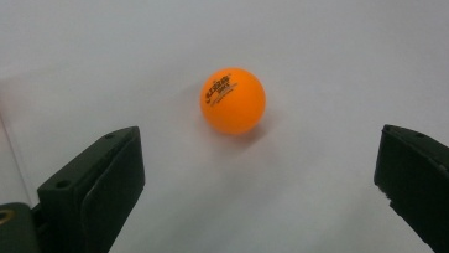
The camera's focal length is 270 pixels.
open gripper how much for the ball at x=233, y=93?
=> The breadth of the ball at x=233, y=93 is about 0.037 meters.
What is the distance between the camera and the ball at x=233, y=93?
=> From where the picture was taken, the ball at x=233, y=93 is about 0.148 meters away.
